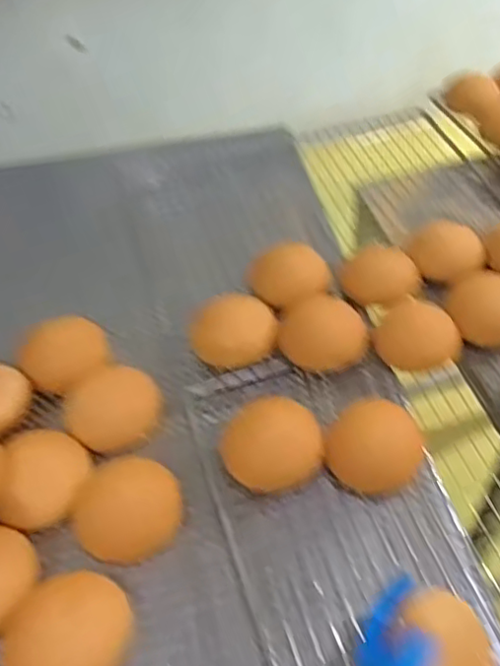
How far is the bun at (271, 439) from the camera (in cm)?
64.5
